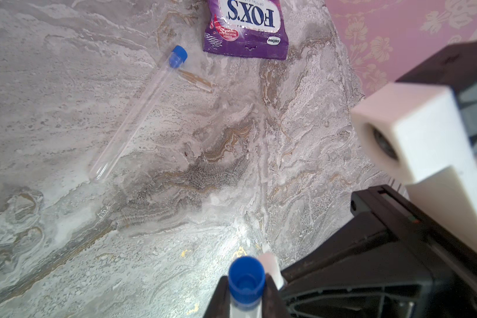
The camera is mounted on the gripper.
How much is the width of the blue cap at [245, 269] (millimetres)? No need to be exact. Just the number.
16
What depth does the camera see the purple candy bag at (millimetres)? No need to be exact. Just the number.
254
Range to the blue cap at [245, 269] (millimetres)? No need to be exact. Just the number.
87
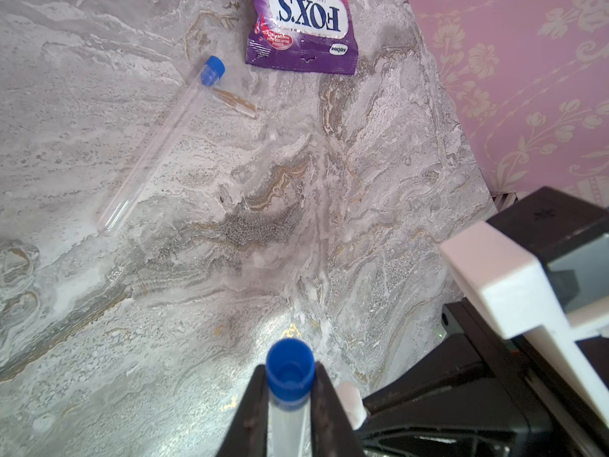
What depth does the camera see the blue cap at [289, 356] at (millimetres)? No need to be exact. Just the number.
87
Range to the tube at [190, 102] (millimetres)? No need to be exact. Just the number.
221
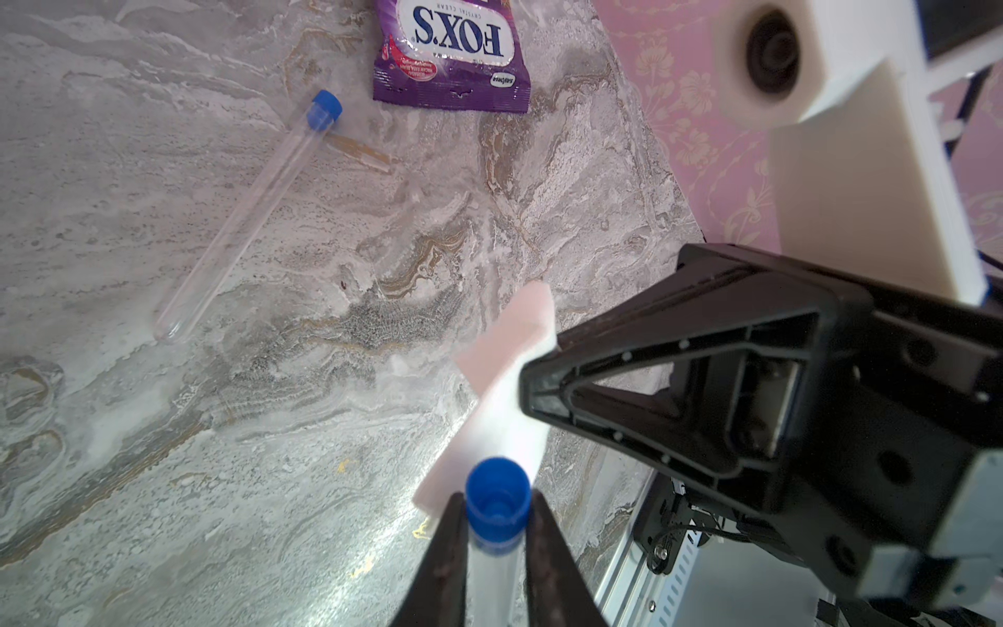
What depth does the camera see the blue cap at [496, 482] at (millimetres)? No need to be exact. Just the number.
87
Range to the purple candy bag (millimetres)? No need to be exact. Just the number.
252
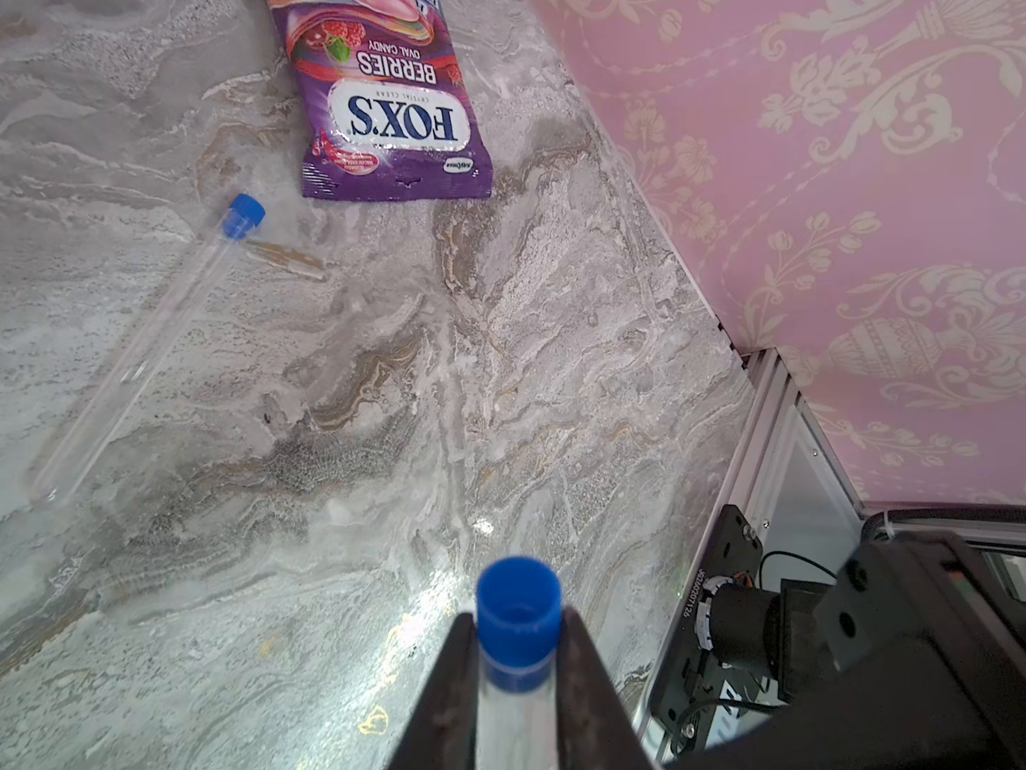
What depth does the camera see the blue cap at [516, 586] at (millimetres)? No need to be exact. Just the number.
87
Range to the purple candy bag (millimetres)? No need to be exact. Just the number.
279
